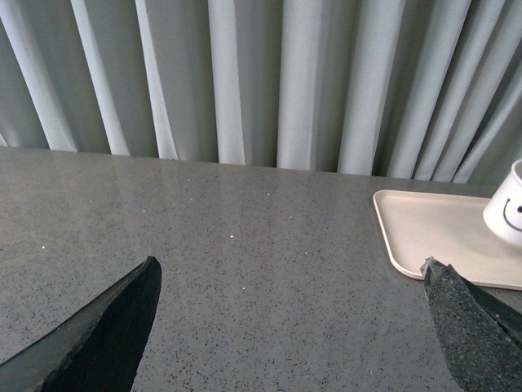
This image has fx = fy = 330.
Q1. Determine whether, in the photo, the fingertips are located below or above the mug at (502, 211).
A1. below

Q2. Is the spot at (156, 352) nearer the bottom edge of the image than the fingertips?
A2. yes

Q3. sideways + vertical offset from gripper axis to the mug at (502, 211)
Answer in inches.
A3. 11.5 in to the right; 5.6 in down

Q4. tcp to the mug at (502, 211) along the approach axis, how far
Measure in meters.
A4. ~0.261 m

